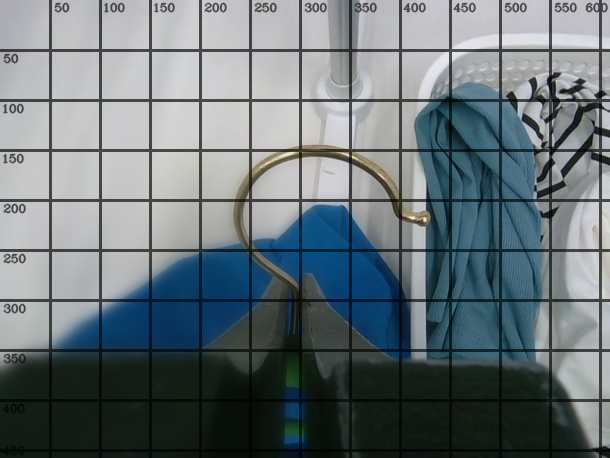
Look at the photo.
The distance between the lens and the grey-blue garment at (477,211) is 275 millimetres.
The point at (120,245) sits 358 millimetres from the camera.
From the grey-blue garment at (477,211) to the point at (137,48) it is 397 millimetres.
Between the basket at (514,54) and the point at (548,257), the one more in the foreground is the point at (548,257).
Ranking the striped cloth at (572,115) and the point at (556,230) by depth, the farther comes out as the striped cloth at (572,115).
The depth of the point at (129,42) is 419 millimetres.
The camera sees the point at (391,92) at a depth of 392 millimetres.
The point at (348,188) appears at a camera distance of 346 millimetres.
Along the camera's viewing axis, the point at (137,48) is 417 millimetres out.
